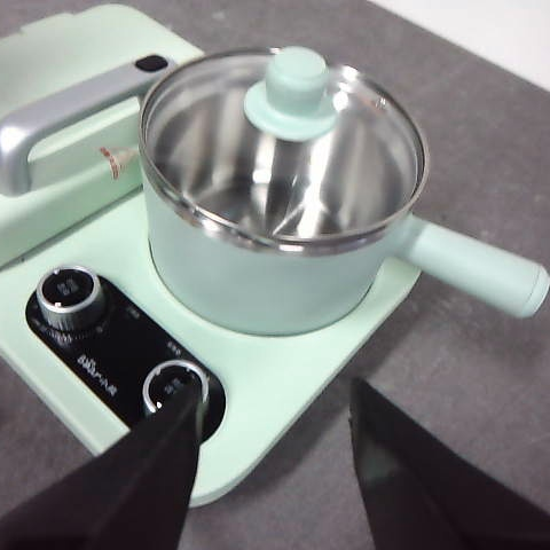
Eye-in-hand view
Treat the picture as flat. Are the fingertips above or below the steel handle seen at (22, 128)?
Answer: below
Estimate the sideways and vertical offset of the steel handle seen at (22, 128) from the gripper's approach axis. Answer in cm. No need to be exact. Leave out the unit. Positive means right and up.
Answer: -14, 4
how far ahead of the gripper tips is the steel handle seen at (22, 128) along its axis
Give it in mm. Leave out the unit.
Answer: 190
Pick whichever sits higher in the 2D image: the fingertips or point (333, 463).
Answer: the fingertips
